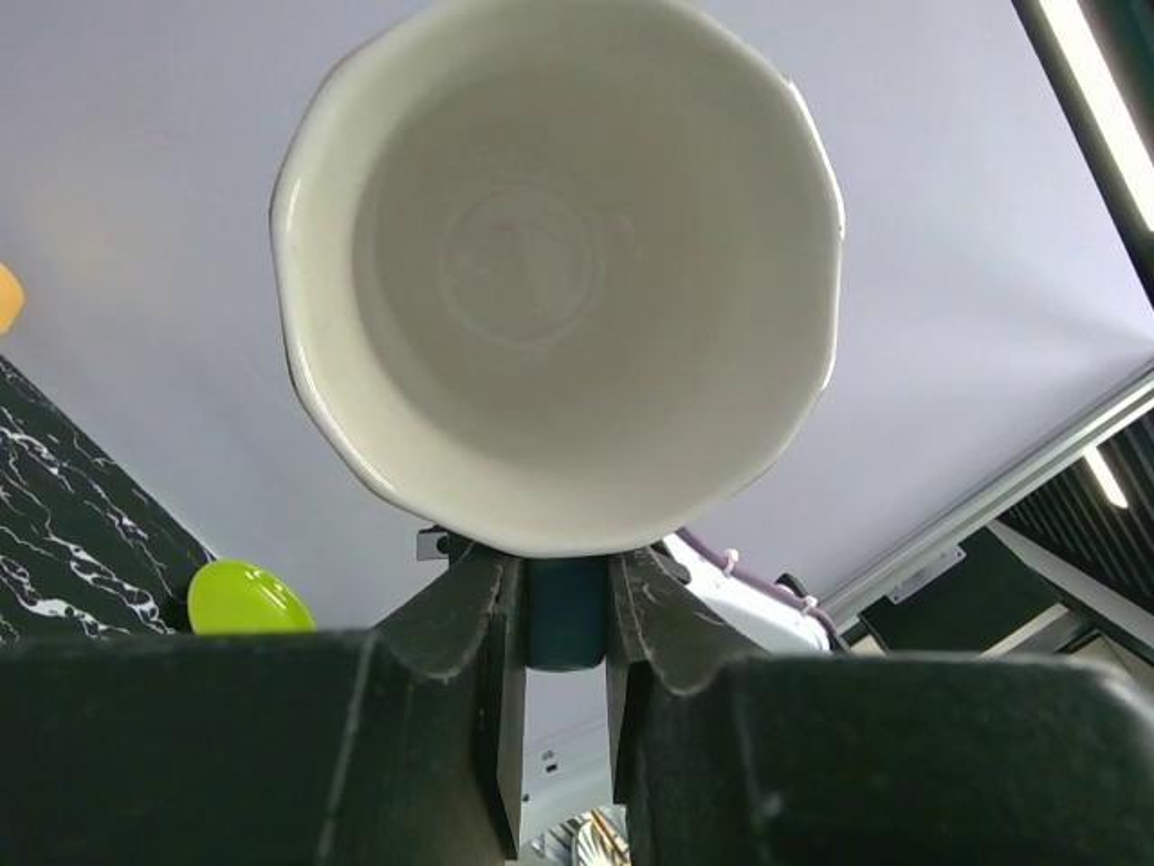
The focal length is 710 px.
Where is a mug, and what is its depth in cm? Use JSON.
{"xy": [559, 224], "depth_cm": 12.0}
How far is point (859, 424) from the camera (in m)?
0.780
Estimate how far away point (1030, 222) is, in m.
0.728
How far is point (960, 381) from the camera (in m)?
0.776
